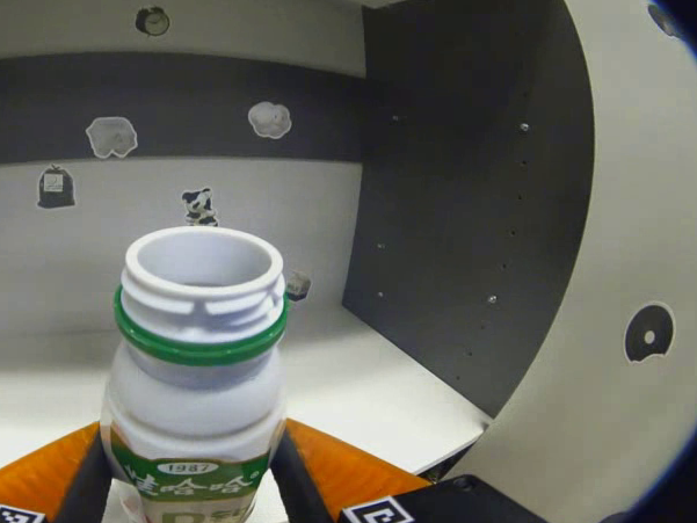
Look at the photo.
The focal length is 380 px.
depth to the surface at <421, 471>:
24.4 centimeters
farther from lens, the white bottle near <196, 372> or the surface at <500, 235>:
the surface at <500, 235>
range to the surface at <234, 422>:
8.2 centimeters
